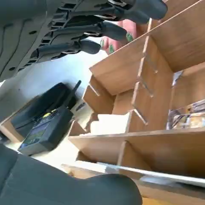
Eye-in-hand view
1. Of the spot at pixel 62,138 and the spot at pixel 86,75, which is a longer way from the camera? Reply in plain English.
In this photo, of the spot at pixel 62,138 and the spot at pixel 86,75, the more distant one is the spot at pixel 86,75.
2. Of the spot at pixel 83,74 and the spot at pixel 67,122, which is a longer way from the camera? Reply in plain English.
In this photo, of the spot at pixel 83,74 and the spot at pixel 67,122, the more distant one is the spot at pixel 83,74.
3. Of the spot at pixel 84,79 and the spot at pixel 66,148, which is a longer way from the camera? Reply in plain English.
In this photo, of the spot at pixel 84,79 and the spot at pixel 66,148, the more distant one is the spot at pixel 84,79.
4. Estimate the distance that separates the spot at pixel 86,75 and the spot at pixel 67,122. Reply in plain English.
The spot at pixel 67,122 lies at a distance from the spot at pixel 86,75 of about 9.1 inches.
